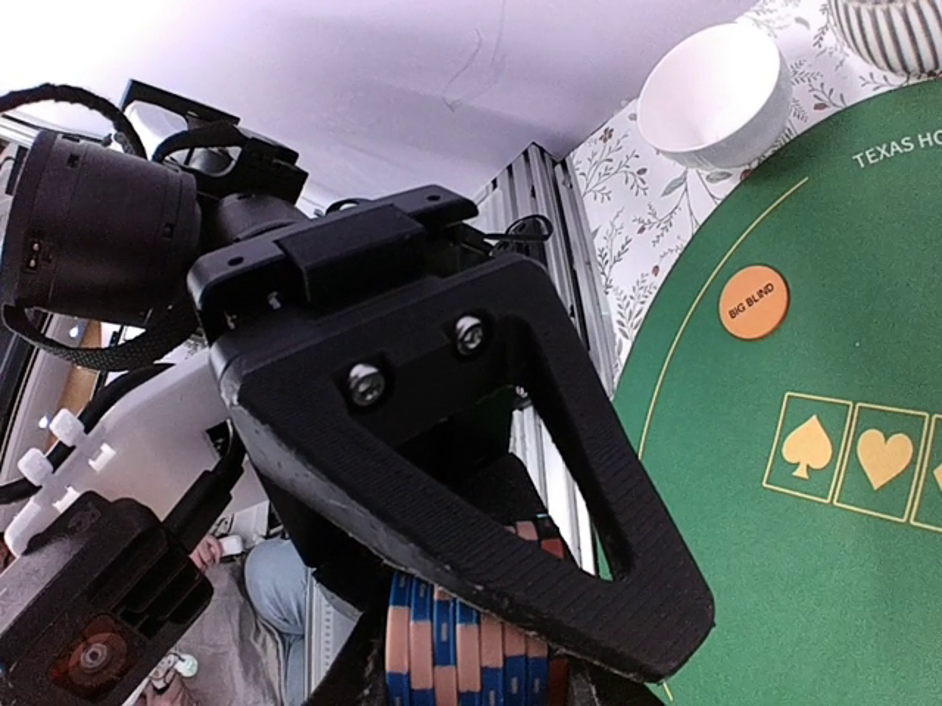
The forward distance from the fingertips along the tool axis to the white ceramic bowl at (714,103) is 29.9 cm.
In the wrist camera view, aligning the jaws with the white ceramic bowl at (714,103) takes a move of 18.0 cm right and 12.0 cm up.
